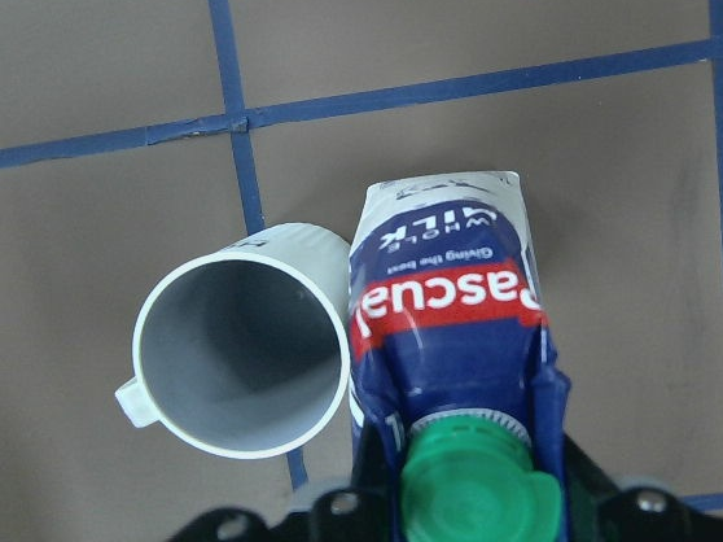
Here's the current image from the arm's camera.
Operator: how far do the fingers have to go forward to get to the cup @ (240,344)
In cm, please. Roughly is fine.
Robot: 15cm in the pointing direction.
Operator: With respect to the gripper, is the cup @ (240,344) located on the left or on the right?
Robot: Hmm, left.
